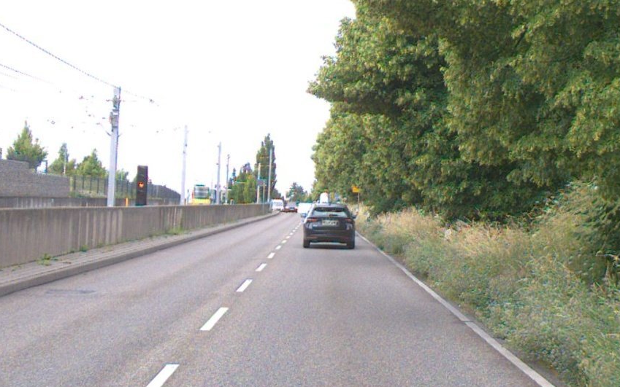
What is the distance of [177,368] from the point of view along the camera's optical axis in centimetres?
1081

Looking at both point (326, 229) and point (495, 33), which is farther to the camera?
point (326, 229)

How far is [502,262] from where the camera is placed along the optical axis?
18.9m

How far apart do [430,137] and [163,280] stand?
9.74 m

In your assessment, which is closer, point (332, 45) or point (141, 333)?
point (141, 333)

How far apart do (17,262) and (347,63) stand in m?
14.3

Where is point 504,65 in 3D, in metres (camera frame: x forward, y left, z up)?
(16.07, -2.66, 1.68)

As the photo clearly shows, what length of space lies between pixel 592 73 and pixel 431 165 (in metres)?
15.0

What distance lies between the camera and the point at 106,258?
27357 mm

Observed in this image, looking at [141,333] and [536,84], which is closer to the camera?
[141,333]

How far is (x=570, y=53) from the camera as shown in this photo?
1522cm

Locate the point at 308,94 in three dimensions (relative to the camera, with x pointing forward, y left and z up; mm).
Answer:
(30299, 28, 2424)

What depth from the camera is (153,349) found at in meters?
12.2

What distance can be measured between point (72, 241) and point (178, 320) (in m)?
13.1

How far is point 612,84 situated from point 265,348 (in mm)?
5028

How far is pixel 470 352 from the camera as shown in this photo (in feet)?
40.6

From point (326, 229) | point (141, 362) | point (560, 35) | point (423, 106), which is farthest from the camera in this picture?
point (326, 229)

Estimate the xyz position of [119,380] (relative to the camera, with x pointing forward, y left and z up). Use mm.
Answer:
(10175, 1633, -1536)

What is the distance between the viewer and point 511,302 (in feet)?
46.0

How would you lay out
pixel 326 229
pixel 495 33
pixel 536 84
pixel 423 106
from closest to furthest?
pixel 536 84 < pixel 495 33 < pixel 423 106 < pixel 326 229

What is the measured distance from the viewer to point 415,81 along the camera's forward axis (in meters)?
30.0

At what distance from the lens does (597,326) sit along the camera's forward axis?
10.0 meters

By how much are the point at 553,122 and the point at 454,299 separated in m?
4.42
